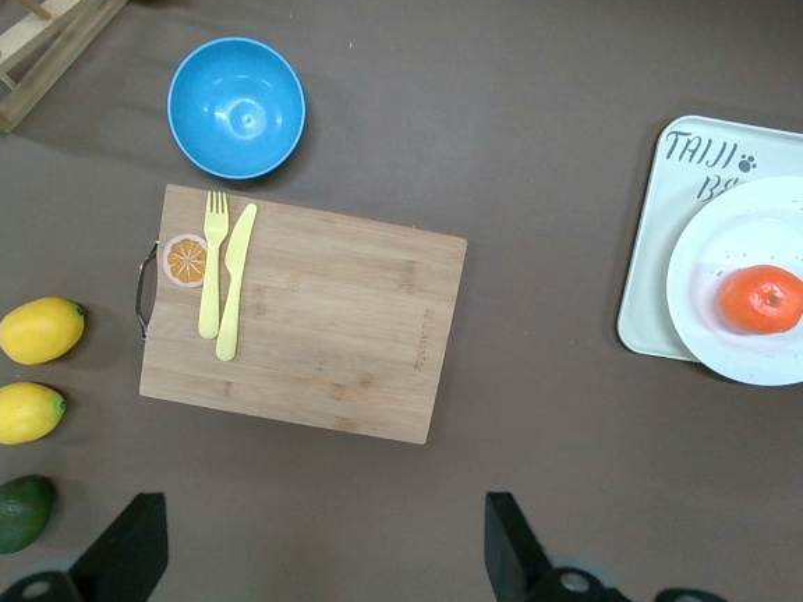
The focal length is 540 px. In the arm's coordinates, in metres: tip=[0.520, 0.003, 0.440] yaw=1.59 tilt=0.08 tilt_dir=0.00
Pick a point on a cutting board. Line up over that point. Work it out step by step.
Cutting board: at (349, 297)
Going straight down, the gripper lands at: (352, 292)
Error right in the picture ~ -0.003 m
Error up in the picture ~ -0.006 m
Picture right, in the arm's axes = (cos(yaw), sin(yaw)) = (cos(1.59), sin(1.59)) = (-0.019, 1.000)
Picture up, in the arm's axes = (-sin(yaw), cos(yaw)) = (-1.000, -0.019)
Move = error right * picture right + error up * picture up = -0.003 * (-0.019, 1.000) + (-0.006) * (-1.000, -0.019) = (0.006, -0.003) m
Goal = tip + move = (0.520, 0.003) + (0.006, -0.003) = (0.526, 0.000) m
Length of the move = sqrt(0.006**2 + (-0.003)**2) = 0.007 m
Lined up before moving (within 0.02 m)? 0.007 < 0.02, so yes
